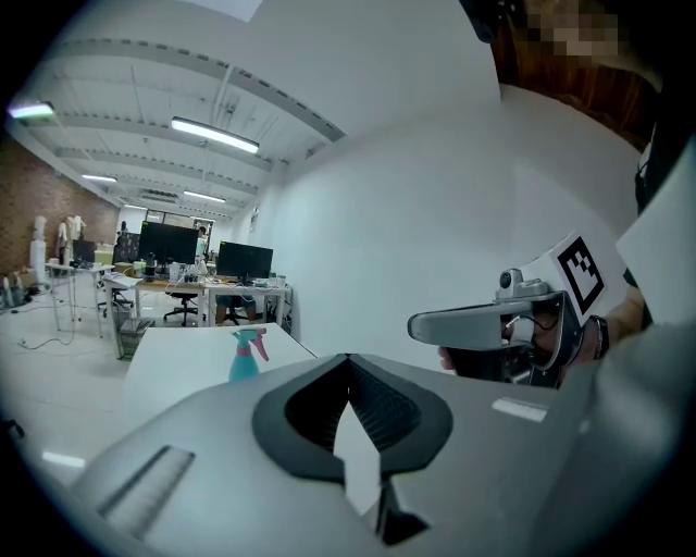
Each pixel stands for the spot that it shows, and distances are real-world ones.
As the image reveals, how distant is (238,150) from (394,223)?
308.7 cm

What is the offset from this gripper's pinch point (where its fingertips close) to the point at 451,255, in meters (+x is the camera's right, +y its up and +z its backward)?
(0.625, 0.171, -0.788)

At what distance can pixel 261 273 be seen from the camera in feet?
5.951

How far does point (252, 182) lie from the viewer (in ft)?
11.634

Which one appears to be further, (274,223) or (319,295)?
(274,223)

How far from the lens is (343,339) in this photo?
4.677ft

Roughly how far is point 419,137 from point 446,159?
0.347 m

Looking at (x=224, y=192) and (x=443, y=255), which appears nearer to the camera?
(x=443, y=255)

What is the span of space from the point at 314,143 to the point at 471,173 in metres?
2.288

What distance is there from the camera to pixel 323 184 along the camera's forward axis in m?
1.820

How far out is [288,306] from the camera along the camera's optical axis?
2053 millimetres

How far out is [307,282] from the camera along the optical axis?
1.851 meters

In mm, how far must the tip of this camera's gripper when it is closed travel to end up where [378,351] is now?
1221

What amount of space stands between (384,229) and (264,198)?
2551 millimetres

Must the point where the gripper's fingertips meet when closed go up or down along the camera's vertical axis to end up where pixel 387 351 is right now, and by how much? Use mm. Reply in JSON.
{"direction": "down", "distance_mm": 521}

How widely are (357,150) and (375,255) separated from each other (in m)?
1.178

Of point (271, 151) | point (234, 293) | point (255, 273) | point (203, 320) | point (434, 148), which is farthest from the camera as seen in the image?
point (271, 151)

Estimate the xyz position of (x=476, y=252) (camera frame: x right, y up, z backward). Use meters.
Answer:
(0.743, 0.124, -0.799)

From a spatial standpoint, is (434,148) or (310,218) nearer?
(434,148)

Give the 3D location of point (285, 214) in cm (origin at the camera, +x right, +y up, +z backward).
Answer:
(-97.8, 94.0, -241.5)

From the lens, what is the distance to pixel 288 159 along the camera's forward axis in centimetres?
256.3

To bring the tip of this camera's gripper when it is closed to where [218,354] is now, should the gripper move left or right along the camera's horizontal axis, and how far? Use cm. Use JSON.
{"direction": "left", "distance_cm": 45.4}

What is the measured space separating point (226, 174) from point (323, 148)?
9.502 feet

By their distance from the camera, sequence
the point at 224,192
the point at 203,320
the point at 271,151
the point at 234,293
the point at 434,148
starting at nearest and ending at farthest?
the point at 434,148, the point at 234,293, the point at 203,320, the point at 271,151, the point at 224,192

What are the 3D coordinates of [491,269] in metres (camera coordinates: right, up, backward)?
(0.797, 0.029, -0.743)

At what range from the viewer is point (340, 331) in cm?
145.0

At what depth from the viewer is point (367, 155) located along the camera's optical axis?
140.0 cm
